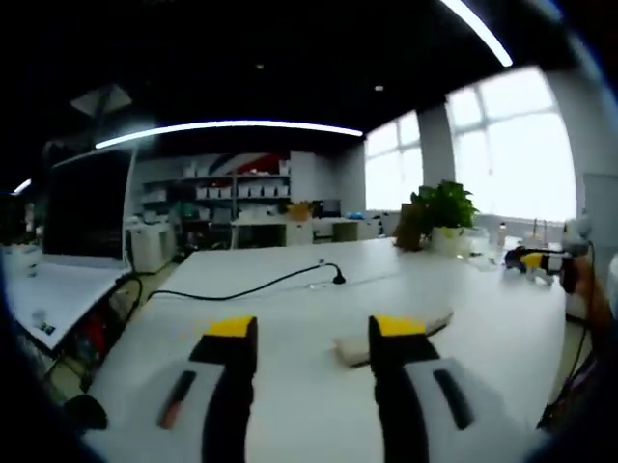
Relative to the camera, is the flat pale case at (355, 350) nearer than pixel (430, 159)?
yep
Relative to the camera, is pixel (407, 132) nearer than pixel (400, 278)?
nope
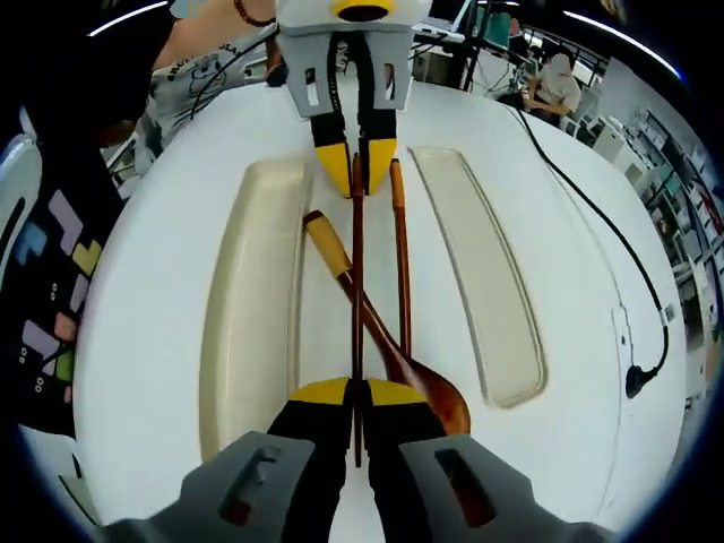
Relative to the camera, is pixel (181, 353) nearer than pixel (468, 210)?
yep
